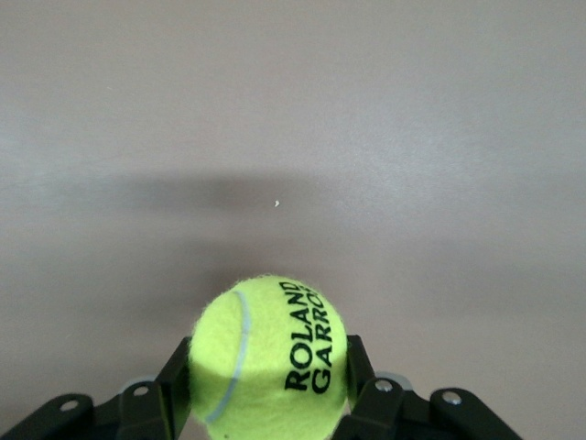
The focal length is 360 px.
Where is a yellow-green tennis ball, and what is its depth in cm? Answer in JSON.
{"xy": [267, 348], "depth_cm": 11.7}
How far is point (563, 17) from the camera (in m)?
0.271
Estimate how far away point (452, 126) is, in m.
0.284
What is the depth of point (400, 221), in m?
0.295
